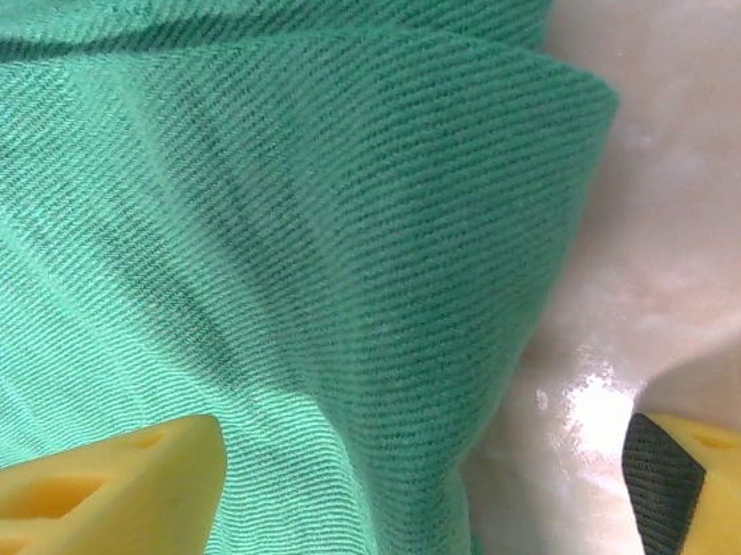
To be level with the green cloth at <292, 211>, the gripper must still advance 1.9cm.
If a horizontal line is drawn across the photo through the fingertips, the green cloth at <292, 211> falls above it.
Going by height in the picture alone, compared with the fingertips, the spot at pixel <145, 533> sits lower.
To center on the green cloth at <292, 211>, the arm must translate left.
